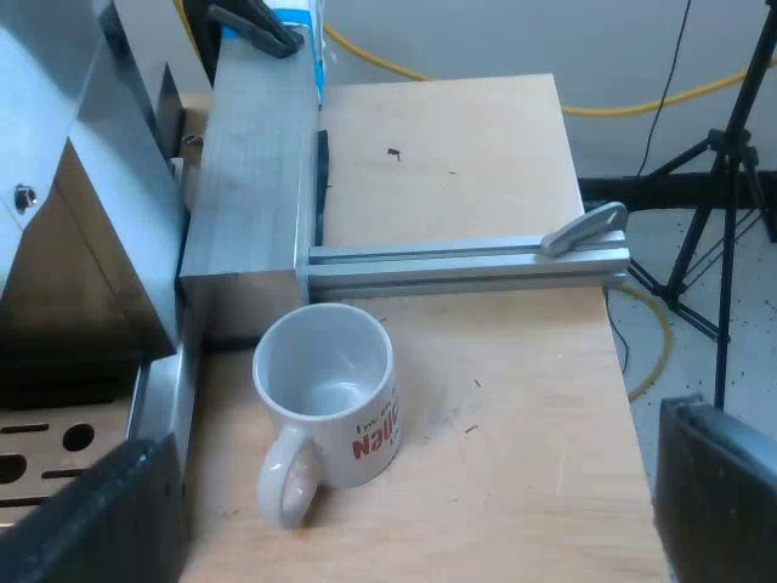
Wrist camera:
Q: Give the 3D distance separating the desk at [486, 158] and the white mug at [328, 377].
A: 27.8 centimetres
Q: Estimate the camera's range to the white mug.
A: 48.7 centimetres
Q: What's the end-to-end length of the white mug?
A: 11.5 centimetres
